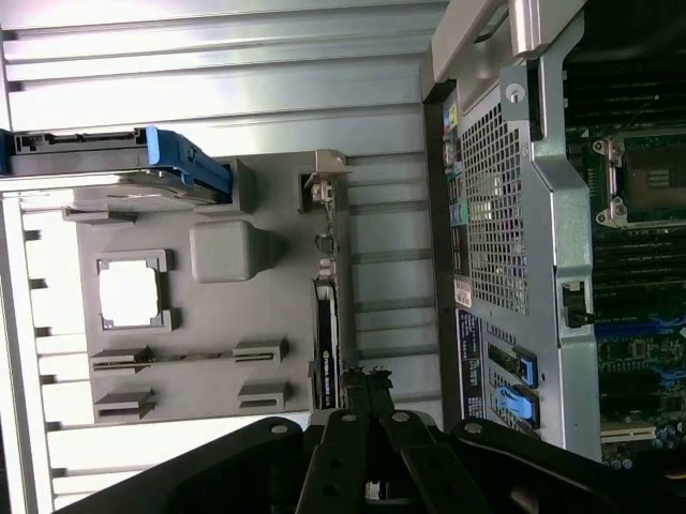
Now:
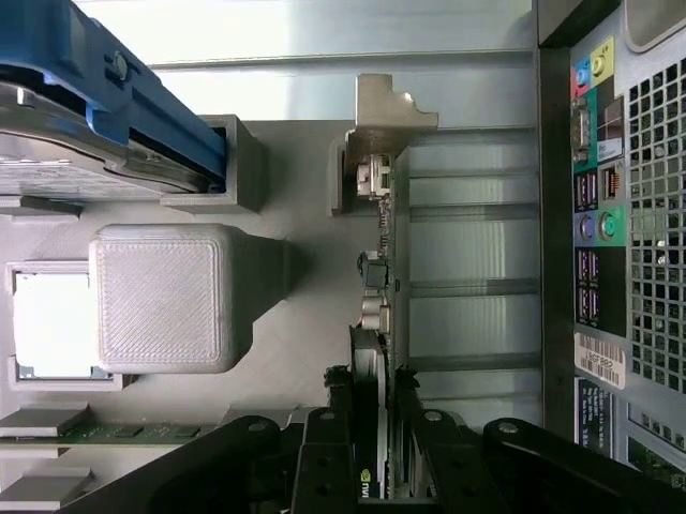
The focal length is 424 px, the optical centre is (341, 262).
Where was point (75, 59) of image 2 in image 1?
[183, 158]
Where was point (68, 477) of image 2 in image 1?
[137, 392]
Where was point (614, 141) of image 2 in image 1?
[459, 163]
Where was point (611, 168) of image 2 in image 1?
[459, 179]
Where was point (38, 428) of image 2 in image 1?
[121, 356]
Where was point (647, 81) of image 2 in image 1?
[469, 130]
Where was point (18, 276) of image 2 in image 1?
[100, 263]
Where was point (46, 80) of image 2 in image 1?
[173, 168]
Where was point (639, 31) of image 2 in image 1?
[463, 103]
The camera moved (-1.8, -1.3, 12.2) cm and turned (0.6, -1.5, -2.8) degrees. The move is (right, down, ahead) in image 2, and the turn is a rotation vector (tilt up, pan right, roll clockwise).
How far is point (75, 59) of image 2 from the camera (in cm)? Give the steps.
In image 1: (183, 158)
Lens distortion: small
Corrected for the turn = (183, 158) rotated by (-0.6, 1.5, 2.8) degrees = (201, 156)
Shift in x = 201 - 75 = 126 px
Pixels from centre = 201 - 341 = -140 px
Depth = (focal length · move right - pixels from centre · move ahead) / shift = (424 · (-1.8) - (-140) · 12.2) / 126 = (-763.2 - (-1708)) / 126 = 944.8 / 126 = 7.5 cm
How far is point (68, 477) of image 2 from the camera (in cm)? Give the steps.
In image 1: (137, 392)
Lens distortion: small
Corrected for the turn = (137, 392) rotated by (-0.6, 1.5, 2.8) degrees = (144, 385)
Shift in y = 385 - 477 = -92 px
Pixels from centre = 385 - 262 = 123 px
Depth = (focal length · move down - pixels from centre · move ahead) / shift = (424 · (-1.3) - 123 · 12.2) / (-92) = (-551.2 - 1500.6) / (-92) = -2051.8 / (-92) = 22.3 cm
